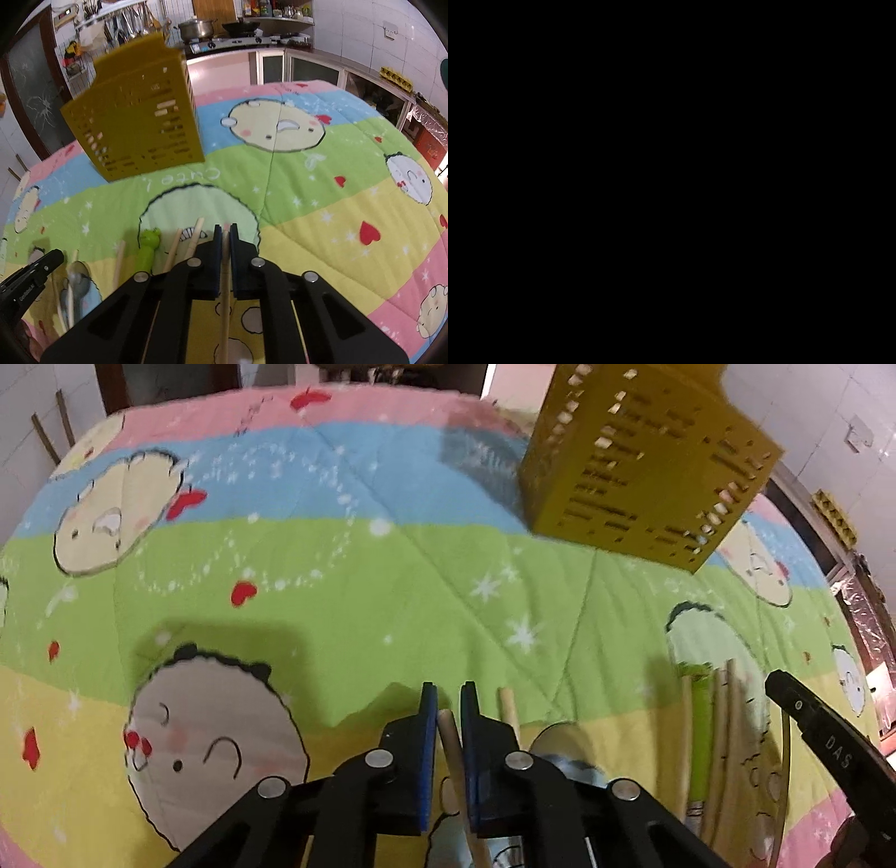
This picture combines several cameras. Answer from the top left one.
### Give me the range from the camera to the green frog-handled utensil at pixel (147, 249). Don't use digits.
thirteen centimetres

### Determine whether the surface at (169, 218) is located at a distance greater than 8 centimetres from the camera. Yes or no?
yes

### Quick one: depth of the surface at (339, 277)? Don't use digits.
ten centimetres

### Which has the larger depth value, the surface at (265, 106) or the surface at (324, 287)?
the surface at (265, 106)

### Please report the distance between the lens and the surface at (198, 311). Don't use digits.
eleven centimetres

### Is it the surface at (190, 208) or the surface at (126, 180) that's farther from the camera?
the surface at (126, 180)

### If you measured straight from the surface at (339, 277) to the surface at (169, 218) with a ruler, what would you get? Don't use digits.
sixteen centimetres

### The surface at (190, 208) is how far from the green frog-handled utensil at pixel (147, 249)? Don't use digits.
six centimetres

